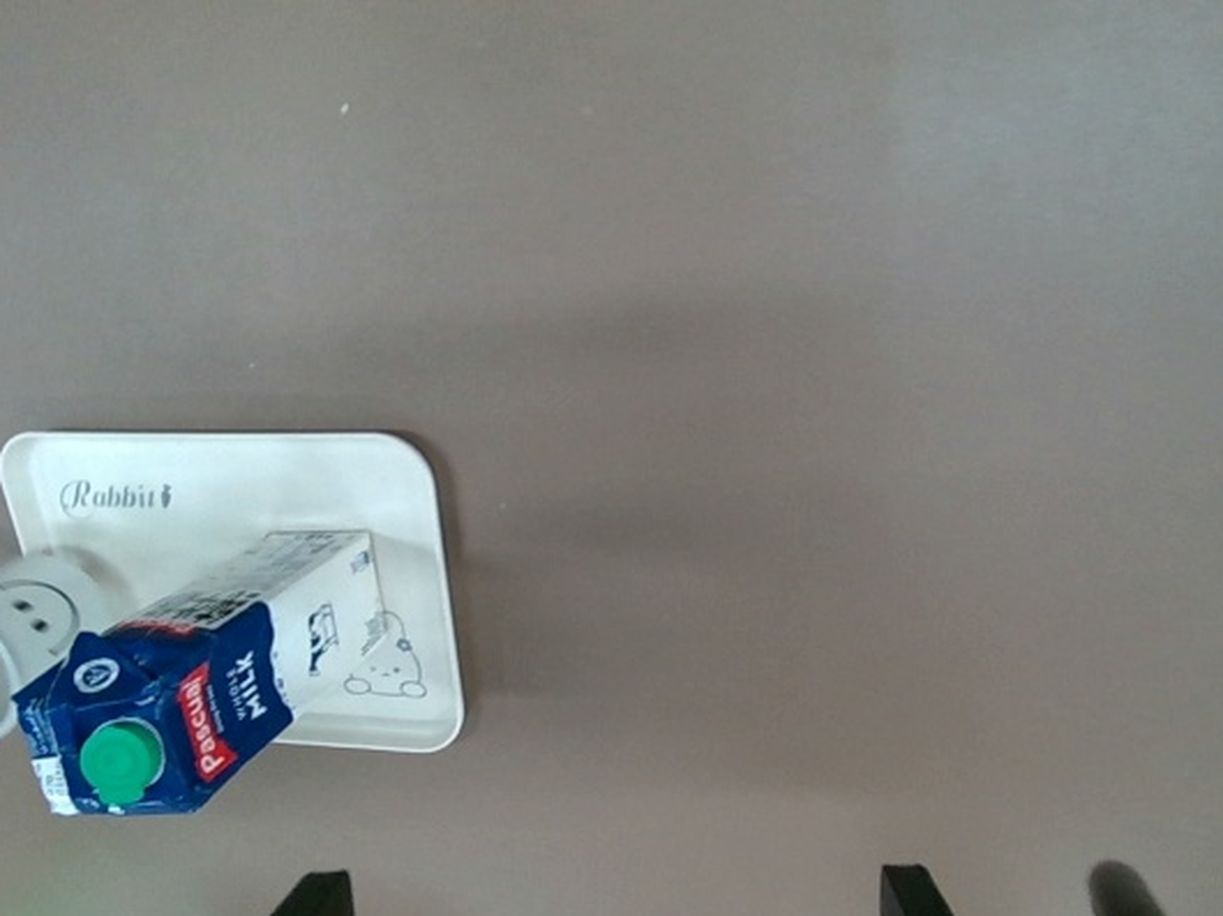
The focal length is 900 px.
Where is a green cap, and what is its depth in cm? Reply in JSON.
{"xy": [125, 751], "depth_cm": 39.2}
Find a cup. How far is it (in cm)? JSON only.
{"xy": [12, 617], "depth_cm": 52.6}
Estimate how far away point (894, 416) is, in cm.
48.3
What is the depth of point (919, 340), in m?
0.466
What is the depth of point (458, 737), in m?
0.610
